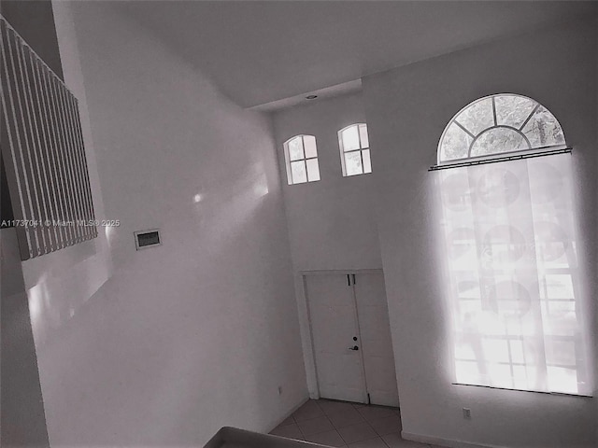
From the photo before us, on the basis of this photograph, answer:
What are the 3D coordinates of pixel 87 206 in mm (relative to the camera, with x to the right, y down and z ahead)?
(-1216, -99, 2680)

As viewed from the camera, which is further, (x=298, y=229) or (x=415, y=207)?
(x=298, y=229)

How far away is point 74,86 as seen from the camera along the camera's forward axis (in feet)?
11.6

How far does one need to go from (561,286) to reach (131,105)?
4.48 metres

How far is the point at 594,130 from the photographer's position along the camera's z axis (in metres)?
4.19

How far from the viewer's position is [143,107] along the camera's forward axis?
4633mm

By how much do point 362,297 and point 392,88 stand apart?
283 centimetres

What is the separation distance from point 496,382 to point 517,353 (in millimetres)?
392

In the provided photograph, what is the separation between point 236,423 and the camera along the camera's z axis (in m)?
5.36

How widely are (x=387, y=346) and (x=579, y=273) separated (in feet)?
8.79

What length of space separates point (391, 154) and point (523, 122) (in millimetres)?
1343

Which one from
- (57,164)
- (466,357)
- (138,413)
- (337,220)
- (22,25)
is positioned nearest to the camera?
(57,164)

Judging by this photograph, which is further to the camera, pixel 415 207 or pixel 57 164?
pixel 415 207

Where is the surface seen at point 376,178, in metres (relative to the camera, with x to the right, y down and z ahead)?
(0.87, -0.51, 5.28)

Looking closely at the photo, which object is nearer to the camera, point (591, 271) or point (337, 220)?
point (591, 271)

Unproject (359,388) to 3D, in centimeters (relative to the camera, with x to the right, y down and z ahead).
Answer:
(85, 233, 658)

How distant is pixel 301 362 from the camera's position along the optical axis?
677cm

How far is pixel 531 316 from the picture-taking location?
183 inches

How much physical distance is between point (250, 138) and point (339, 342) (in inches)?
122

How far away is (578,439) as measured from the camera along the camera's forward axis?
455 centimetres

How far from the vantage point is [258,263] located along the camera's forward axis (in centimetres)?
606

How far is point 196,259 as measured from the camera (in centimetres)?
509

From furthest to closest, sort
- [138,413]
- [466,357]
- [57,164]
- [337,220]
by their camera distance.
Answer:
[337,220] → [466,357] → [138,413] → [57,164]
